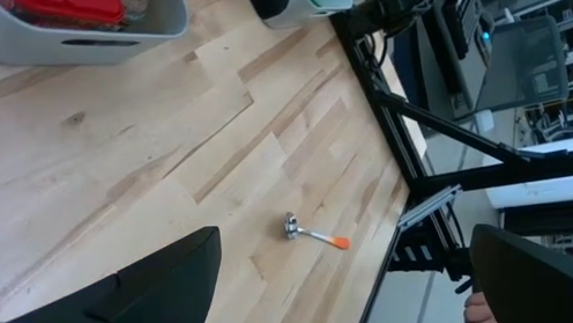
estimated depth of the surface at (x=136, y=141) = 14.1 in
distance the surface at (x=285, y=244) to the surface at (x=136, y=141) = 8.7 in
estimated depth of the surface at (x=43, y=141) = 11.8 in
